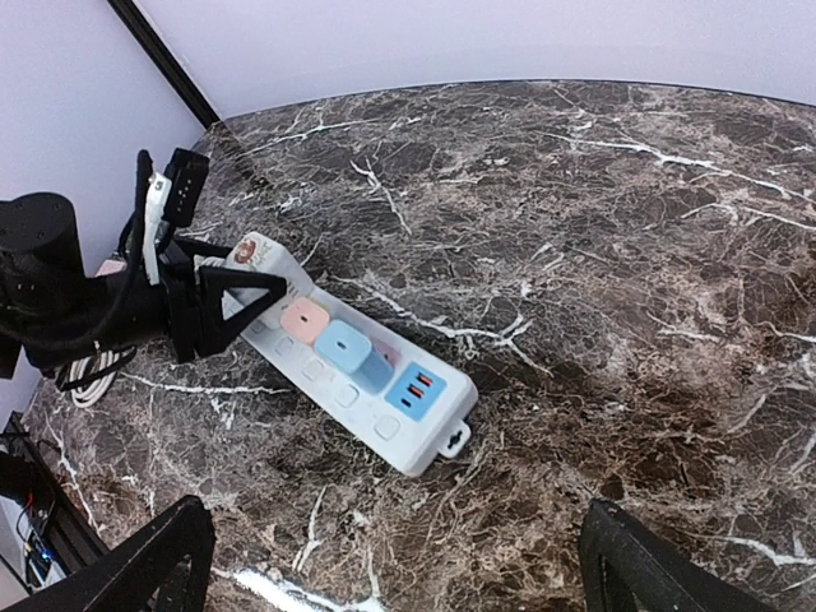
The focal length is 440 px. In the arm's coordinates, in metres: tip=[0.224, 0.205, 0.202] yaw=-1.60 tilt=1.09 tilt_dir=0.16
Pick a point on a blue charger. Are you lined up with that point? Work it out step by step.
Blue charger: at (341, 344)
Spot straight below the gripper: (502, 552)
Offset right in the image ≈ -0.084 m
Offset up in the image ≈ 0.133 m
Image right, in the arm's axes = (cos(yaw), sin(yaw)) = (cos(-1.60), sin(-1.60)) = (-0.029, -1.000)
Image up, in the arm's axes = (-sin(yaw), cos(yaw)) = (1.000, -0.029)
Move = offset right * image right + offset up * image up = -0.084 * (-0.029, -1.000) + 0.133 * (1.000, -0.029) = (0.135, 0.080) m
New position = tip + move = (0.224, 0.205) + (0.135, 0.080) = (0.359, 0.285) m
Length of the move = sqrt(0.135^2 + 0.080^2) = 0.157 m
Lined up (within 0.02 m)? 0.157 >= 0.02, so no
